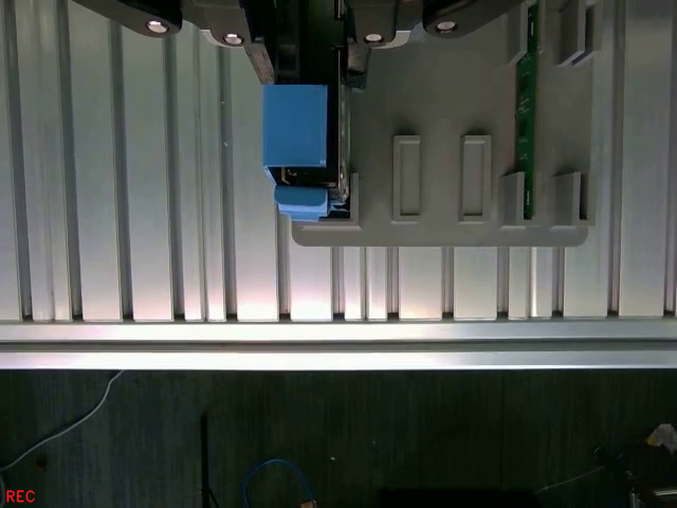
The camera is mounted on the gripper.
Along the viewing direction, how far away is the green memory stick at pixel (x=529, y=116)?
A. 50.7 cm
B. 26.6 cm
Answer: B.
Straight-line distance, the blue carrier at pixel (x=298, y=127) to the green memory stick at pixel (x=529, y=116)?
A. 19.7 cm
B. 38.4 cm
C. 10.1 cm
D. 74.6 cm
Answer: A.
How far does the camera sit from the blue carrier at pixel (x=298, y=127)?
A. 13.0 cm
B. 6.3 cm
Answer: A.
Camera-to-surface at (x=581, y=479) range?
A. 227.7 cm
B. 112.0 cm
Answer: B.
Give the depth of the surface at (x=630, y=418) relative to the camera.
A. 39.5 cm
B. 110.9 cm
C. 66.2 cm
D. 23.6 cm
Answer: B.
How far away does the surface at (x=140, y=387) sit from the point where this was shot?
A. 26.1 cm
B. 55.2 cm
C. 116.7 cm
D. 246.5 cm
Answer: C.
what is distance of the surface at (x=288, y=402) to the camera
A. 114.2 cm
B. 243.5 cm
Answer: A.
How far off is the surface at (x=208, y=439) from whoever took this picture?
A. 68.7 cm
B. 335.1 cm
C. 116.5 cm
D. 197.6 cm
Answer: C.
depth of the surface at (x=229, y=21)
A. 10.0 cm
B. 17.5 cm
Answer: A.
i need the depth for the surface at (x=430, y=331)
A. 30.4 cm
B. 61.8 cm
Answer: A.
